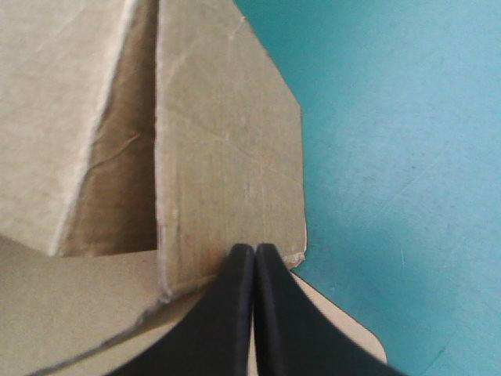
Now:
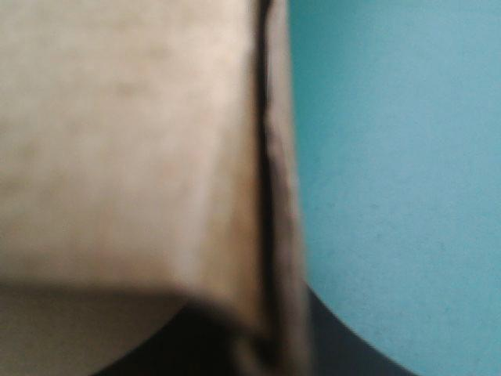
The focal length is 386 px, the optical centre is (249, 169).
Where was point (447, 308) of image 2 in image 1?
[439, 113]
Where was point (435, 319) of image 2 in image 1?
[427, 121]
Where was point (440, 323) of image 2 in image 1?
[430, 123]
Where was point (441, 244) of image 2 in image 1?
[449, 64]
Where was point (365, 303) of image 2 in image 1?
[375, 108]
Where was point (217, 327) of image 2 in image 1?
on the gripper
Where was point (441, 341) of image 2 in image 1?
[428, 136]
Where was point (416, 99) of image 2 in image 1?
out of view
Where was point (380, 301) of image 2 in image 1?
[387, 107]
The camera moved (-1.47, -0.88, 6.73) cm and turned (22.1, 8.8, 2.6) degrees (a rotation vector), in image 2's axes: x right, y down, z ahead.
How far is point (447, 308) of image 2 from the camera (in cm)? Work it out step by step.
Match in image 1: (439, 113)
Lens distortion: small
Without the rotation = (439, 113) rotated by (-22.1, -8.8, -2.6) degrees = (372, 256)
Shift in x = 372 − 447 = -75 px
Pixels from centre = 372 − 249 = 123 px
Depth = (focal length × move right − pixels from centre × move ahead) ÷ shift = (386 × (-1.47) − 123 × 6.73) ÷ (-75) = (-567.42 − 827.79) ÷ (-75) = -1395.21 ÷ (-75) = 18.6 cm
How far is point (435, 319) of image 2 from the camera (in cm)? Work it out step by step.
Match in image 1: (427, 121)
Lens distortion: small
Without the rotation = (427, 121) rotated by (-22.1, -8.8, -2.6) degrees = (363, 265)
Shift in x = 363 − 435 = -72 px
Pixels from centre = 363 − 249 = 114 px
Depth = (focal length × move right − pixels from centre × move ahead) ÷ shift = (386 × (-1.47) − 114 × 6.73) ÷ (-72) = (-567.42 − 767.22) ÷ (-72) = -1334.64 ÷ (-72) = 18.5 cm
